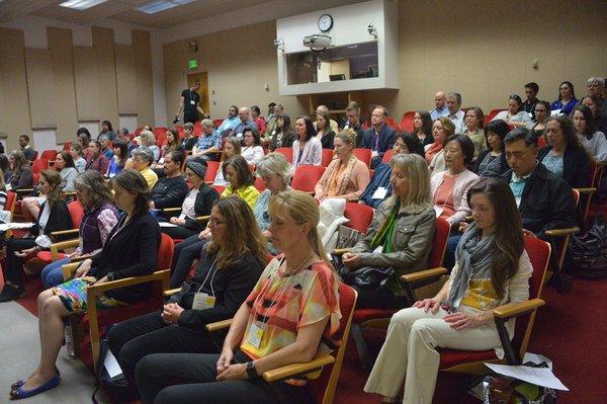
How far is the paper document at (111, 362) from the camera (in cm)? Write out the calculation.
Opposite edges: (107, 349), (120, 375)
Actual size ≈ 13.8 cm
Size in the image = sqrt((120 - 107)^2 + (375 - 349)^2) = 29 px
Focal length ≈ 490 px
Depth = focal length * actual size / size in the image = 490 * 13.8 / 29 = 233.2 cm
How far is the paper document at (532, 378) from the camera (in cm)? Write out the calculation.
Opposite edges: (484, 364), (561, 381)
Actual size ≈ 29.0 cm
Size in the image = sqrt((561 - 484)^2 + (381 - 364)^2) = 79 px
Depth = focal length * actual size / size in the image = 490 * 29.0 / 79 = 179.9 cm
